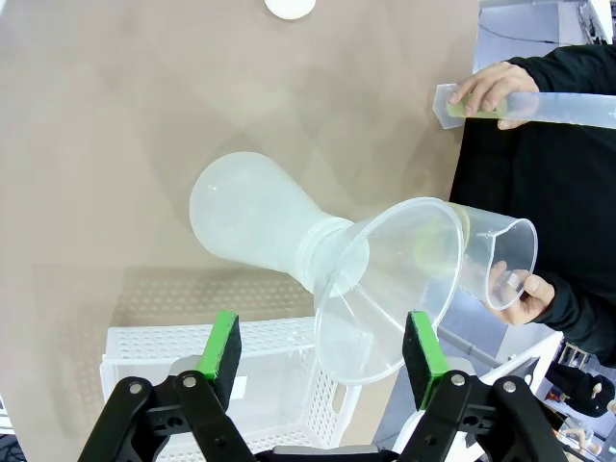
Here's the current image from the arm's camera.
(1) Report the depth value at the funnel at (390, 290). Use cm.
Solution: Around 18.3 cm.
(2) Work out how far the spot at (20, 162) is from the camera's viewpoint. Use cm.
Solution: I'd estimate 21.5 cm.
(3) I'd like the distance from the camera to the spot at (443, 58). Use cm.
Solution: 42.6 cm or so.
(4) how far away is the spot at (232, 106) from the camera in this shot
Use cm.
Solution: About 30.4 cm.
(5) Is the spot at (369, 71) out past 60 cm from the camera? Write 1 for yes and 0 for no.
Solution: 0
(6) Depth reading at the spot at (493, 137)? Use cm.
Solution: Roughly 47.8 cm from the viewpoint.
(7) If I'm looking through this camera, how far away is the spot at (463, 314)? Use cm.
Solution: Its depth is about 231.9 cm.
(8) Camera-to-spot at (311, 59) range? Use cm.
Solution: Estimated at 33.0 cm.
